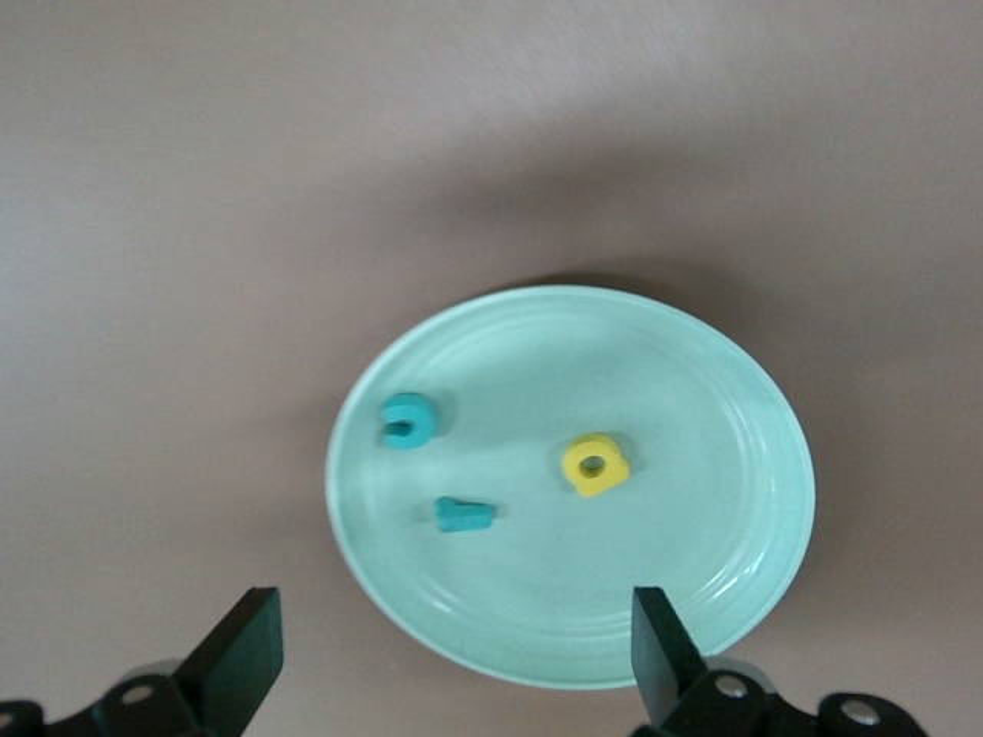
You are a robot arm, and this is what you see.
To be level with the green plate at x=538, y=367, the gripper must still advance 8.7cm.
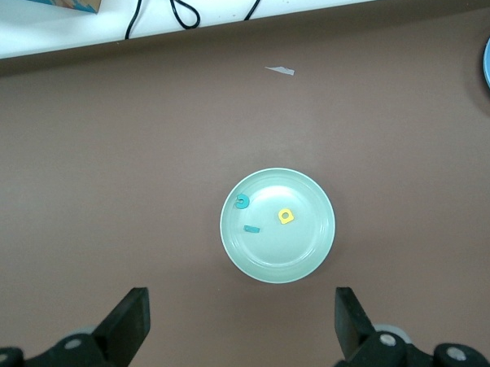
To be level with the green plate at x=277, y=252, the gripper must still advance 38.6cm.
